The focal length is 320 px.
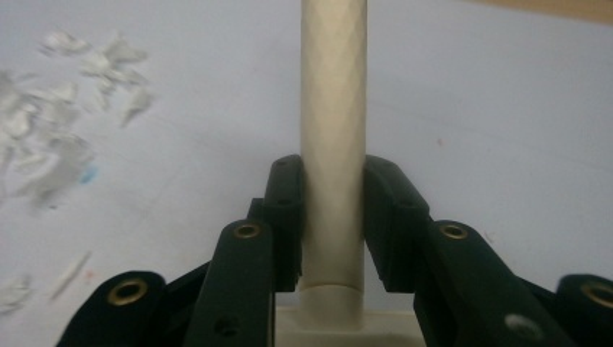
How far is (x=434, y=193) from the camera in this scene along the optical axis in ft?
0.570

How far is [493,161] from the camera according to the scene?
0.185 meters

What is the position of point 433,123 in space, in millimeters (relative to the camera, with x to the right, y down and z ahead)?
(81, -32, 201)

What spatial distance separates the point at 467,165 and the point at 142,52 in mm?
244

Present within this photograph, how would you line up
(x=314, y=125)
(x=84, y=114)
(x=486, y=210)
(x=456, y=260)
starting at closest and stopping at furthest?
(x=456, y=260)
(x=314, y=125)
(x=486, y=210)
(x=84, y=114)

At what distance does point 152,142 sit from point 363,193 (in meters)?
0.150

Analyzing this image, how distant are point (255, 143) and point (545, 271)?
0.167 metres

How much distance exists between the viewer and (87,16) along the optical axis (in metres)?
0.267

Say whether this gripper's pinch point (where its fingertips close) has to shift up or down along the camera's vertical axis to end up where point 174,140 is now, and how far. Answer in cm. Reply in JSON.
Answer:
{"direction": "up", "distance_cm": 2.6}

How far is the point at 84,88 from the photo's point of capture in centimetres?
21.9

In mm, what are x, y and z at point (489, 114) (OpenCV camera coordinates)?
(120, -38, 205)

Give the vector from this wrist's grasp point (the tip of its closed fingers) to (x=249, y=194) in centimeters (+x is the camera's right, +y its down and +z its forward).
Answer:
(-4.0, 0.5, 6.1)

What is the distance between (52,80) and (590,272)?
0.348 metres

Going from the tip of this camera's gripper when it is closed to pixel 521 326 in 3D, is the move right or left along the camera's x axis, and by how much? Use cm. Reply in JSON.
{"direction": "right", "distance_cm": 2.5}

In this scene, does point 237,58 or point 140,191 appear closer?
point 140,191

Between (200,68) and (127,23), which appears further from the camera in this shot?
(127,23)

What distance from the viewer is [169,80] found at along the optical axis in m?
0.223

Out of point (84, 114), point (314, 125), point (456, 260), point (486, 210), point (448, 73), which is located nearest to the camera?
point (456, 260)

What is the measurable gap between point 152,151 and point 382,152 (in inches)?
5.47

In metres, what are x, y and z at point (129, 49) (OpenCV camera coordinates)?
(-0.137, -0.096, 0.242)

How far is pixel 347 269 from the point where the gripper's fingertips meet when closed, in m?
0.029

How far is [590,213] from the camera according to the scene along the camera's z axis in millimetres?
168

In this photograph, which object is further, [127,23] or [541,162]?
[127,23]

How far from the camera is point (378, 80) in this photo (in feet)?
0.729

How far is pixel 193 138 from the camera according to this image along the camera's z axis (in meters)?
0.195

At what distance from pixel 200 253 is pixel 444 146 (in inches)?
6.00

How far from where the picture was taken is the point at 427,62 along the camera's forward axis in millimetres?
232
